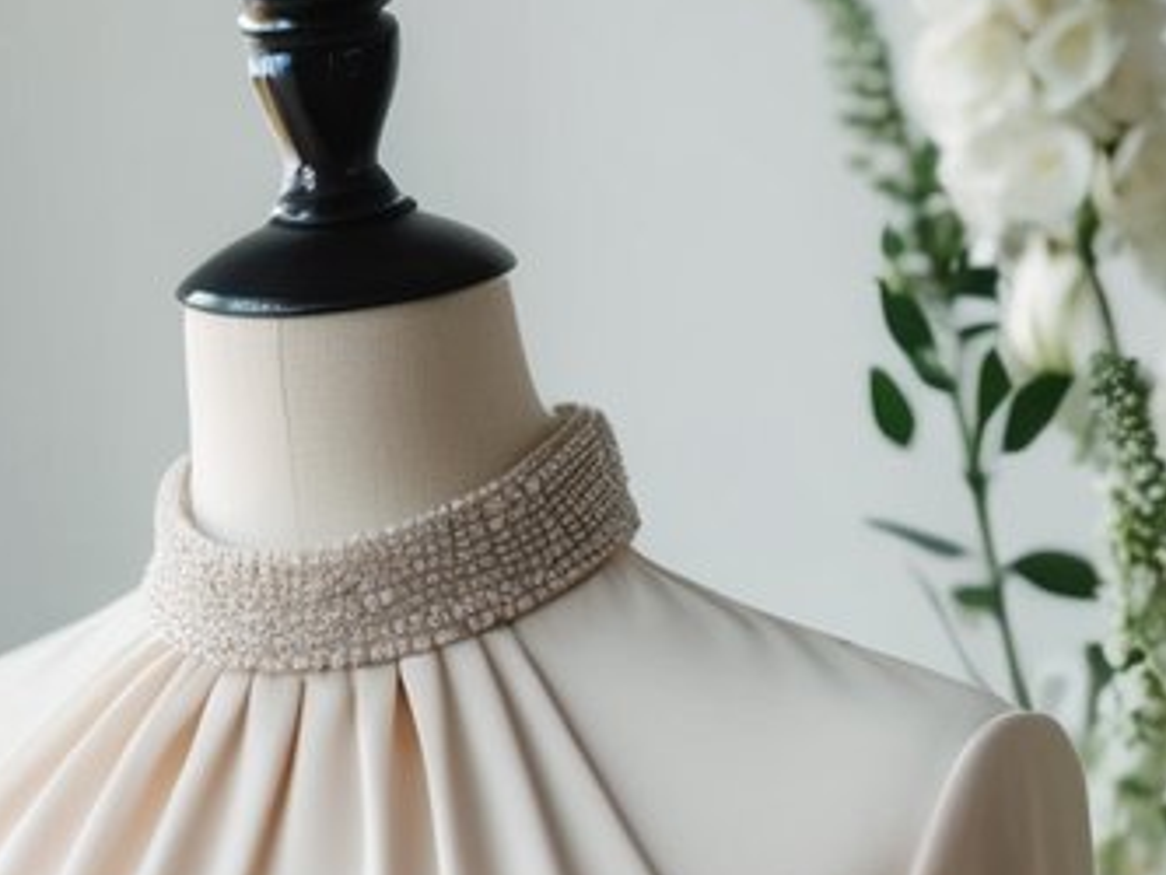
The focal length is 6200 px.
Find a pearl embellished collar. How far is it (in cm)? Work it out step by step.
Location: (397, 561)
Endpoints: (152, 621), (635, 505)
Size in pixels = √((635 - 152)² + (621 - 505)²) = 497 px
Physical size ≈ 14.7 cm
Depth = focal length · physical size / size in pixels = 6200 · 14.7 / 497 = 183.4 cm
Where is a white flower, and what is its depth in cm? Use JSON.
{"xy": [1048, 29], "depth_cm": 212.3}
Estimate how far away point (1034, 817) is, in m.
1.805
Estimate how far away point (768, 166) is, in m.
2.799
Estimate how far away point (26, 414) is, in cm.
300.5
